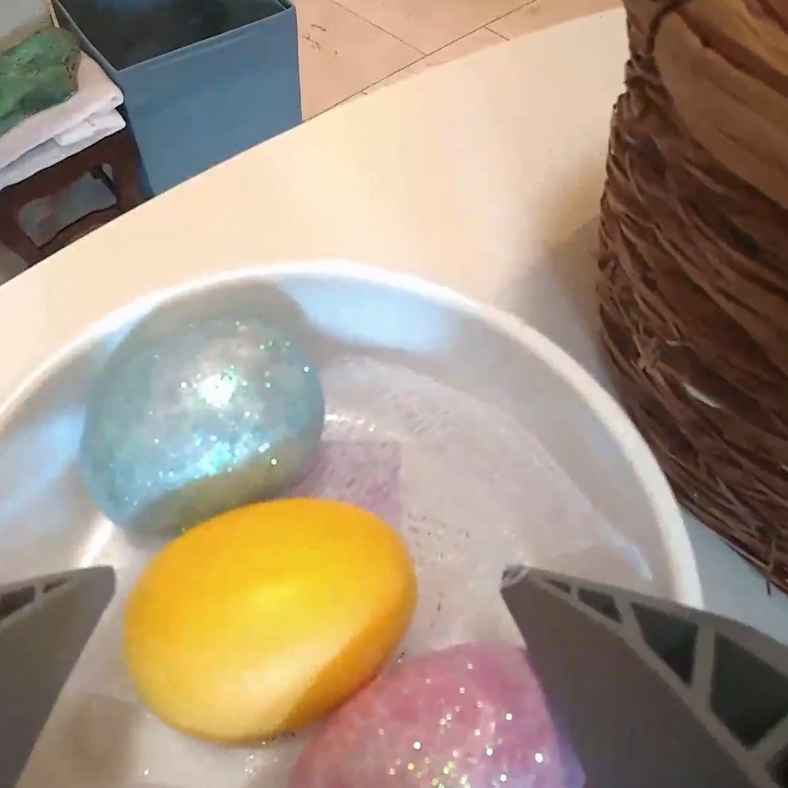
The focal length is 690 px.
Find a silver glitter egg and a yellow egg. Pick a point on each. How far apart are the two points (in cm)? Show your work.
Silver glitter egg: at (198, 413), depth ~ 12.8 cm
Yellow egg: at (270, 616), depth ~ 10.9 cm
Gap across the image ~ 3.5 cm
Depth gap = 12.8 - 10.9 = 1.9 cm
Total distance = sqrt(gap across the image**2 + depth gap**2) = sqrt(3.5**2 + 1.9**2) = 4.0 cm
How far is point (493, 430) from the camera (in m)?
0.15
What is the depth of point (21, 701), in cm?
9.2
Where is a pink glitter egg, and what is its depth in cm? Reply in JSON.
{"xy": [431, 783], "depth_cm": 9.5}
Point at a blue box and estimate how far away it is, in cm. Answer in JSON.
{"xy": [187, 50], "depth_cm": 103.9}
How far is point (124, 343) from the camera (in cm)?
14.1
